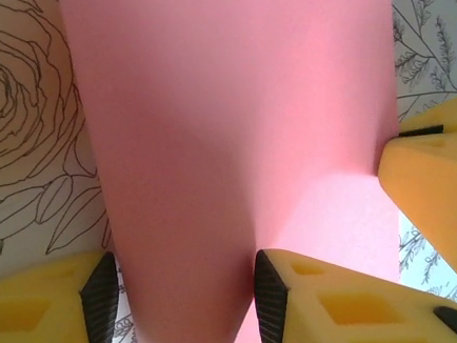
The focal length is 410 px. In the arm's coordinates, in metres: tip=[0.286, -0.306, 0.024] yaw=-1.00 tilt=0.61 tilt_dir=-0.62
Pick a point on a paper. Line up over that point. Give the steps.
Paper: pixel (226, 76)
Going straight down, the gripper lands at: (185, 267)
Offset right in the image ≈ 0.009 m
Offset up in the image ≈ 0.044 m
Image right, in the arm's axes = (cos(yaw), sin(yaw)) = (cos(-1.00), sin(-1.00)) = (0.540, -0.841)
Image up, in the arm's axes = (-sin(yaw), cos(yaw)) = (0.841, 0.540)
Move = offset right * image right + offset up * image up = 0.009 * (0.540, -0.841) + 0.044 * (0.841, 0.540) = (0.042, 0.016) m
Target = tip + move = (0.286, -0.306) + (0.042, 0.016) = (0.328, -0.290) m
Length of the move = sqrt(0.042^2 + 0.016^2) = 0.045 m
Already lined up (within 0.02 m)? 0.045 >= 0.02, so no
